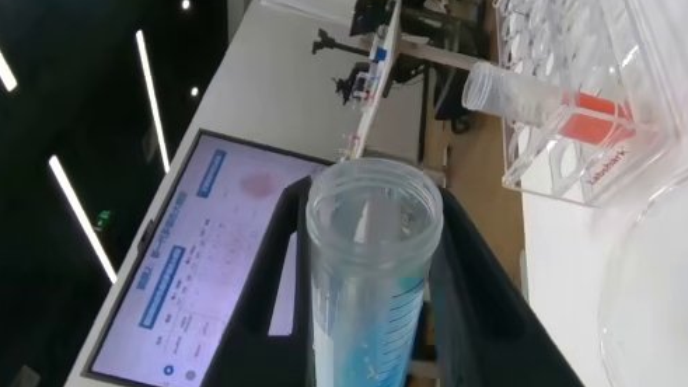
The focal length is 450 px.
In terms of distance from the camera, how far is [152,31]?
5.64 meters

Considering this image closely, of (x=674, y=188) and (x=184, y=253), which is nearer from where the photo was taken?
(x=674, y=188)

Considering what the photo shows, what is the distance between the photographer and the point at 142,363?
8.266 feet

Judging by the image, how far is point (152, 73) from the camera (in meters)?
5.84

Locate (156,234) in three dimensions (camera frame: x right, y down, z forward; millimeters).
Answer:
(-1266, 280, 2992)

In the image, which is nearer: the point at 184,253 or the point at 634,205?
the point at 634,205

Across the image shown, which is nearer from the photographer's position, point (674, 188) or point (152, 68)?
point (674, 188)

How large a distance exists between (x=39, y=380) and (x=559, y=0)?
6390mm

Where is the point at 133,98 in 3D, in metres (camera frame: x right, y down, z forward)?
(-2.627, -1.179, 5.598)

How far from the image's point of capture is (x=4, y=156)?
3946 millimetres

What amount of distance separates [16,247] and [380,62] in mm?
4025

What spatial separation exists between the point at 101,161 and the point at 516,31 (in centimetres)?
572.4

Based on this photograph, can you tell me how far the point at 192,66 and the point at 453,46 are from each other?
483.0 centimetres

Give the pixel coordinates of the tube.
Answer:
(367,286)

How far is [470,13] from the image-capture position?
3750mm

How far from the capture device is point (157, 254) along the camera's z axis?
114.74 inches

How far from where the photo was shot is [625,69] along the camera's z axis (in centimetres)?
34.8

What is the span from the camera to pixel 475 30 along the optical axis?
309.7cm
